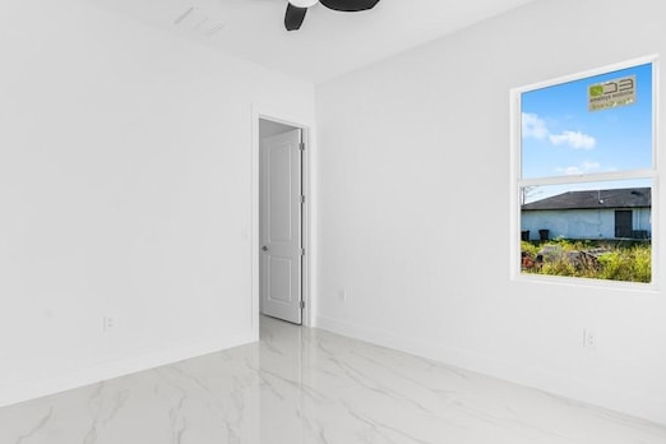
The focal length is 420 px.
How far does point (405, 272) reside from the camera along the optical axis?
3905 millimetres

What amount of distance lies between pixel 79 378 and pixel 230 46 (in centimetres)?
297

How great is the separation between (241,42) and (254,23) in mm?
377

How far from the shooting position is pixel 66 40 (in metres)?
2.94

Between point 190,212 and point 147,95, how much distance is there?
102 cm

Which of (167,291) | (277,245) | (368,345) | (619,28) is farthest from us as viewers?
(277,245)

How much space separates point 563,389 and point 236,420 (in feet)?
7.21

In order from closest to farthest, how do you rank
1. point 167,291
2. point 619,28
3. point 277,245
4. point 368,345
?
1. point 619,28
2. point 167,291
3. point 368,345
4. point 277,245

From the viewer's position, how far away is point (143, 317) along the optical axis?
3.33 m

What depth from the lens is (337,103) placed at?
4.54 metres

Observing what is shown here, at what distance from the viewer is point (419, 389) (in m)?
3.01

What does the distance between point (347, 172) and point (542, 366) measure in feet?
8.09

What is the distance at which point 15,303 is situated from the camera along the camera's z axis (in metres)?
2.68

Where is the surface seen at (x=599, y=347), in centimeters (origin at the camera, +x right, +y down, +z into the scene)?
(172, 82, 280)

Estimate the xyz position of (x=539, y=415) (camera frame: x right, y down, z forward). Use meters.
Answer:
(1.27, 1.20, 2.64)

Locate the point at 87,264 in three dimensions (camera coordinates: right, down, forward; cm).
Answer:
(-182, 32, 302)

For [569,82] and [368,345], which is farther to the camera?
[368,345]

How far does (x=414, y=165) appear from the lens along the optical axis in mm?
3857

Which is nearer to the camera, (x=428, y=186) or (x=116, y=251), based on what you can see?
(x=116, y=251)

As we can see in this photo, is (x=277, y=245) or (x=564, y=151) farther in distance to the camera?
(x=277, y=245)

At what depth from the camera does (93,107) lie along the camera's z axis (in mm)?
3064

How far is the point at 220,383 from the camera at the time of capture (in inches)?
119

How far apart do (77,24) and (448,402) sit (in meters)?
3.71
